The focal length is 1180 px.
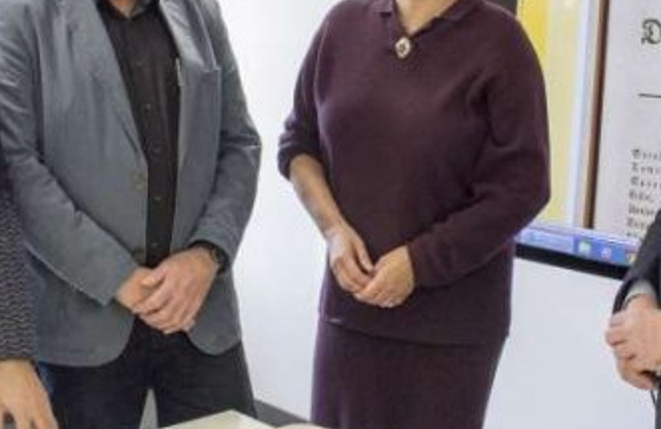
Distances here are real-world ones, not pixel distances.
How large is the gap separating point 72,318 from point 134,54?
0.50 meters

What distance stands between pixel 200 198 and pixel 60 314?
13.3 inches

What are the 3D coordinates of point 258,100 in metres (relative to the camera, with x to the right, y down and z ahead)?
(-0.25, -0.39, 4.07)

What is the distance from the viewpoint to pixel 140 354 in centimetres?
216

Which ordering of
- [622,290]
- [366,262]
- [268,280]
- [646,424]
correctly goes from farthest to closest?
[268,280] → [646,424] → [366,262] → [622,290]

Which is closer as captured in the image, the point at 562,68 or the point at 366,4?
the point at 366,4

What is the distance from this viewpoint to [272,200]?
13.3 ft

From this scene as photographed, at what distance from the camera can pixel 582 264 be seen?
290 centimetres

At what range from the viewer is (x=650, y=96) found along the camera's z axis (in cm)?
275

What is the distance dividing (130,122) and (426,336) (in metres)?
0.67

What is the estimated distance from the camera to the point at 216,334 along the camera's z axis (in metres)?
2.20

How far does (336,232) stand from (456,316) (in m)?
0.27

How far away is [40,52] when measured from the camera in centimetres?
212

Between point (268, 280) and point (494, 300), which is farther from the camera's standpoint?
point (268, 280)

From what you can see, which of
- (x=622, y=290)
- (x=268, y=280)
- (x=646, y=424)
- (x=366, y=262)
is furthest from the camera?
(x=268, y=280)

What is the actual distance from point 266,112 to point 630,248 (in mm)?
1619

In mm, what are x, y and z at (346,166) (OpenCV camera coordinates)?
(31, -92, 2259)

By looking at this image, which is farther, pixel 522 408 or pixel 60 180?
pixel 522 408

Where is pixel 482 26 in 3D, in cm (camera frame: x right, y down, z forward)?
(28, -35, 219)

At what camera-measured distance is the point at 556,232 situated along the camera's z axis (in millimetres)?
2952

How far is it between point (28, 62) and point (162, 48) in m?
0.25

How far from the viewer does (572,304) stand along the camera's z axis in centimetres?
308

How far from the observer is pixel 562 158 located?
2.93 m
